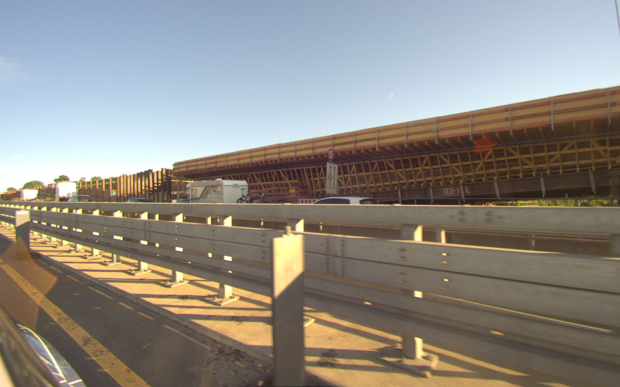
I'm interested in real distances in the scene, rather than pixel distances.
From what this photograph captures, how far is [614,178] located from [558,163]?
233 centimetres

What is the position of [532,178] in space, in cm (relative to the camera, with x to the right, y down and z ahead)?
(1237, -72, 1753)

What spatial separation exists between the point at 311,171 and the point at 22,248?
1945 cm

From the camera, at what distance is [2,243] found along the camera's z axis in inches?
434

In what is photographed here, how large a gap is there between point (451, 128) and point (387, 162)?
20.6ft

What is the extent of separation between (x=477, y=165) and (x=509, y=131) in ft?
12.8

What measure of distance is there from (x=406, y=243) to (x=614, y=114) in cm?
1269

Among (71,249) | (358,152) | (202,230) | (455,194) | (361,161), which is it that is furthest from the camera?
(361,161)

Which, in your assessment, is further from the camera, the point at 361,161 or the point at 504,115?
the point at 361,161

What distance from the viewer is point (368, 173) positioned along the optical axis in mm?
23333

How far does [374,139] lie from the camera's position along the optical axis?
20.7 meters

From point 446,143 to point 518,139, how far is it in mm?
3694

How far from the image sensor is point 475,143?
760 inches

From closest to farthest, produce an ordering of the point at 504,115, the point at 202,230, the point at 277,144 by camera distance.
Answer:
the point at 202,230 < the point at 504,115 < the point at 277,144

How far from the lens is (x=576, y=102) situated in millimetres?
14354

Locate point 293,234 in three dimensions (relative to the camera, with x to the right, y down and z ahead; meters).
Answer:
(-0.38, 1.32, 10.30)

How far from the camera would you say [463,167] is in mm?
21654

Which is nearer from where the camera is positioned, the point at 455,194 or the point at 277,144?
the point at 455,194

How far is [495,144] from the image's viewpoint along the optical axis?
17.6 m

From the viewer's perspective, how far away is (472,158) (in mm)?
20946

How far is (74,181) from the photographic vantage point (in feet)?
159

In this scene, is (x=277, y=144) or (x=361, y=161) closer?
(x=361, y=161)

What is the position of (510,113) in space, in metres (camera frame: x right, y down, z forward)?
(10.13, -3.80, 15.91)
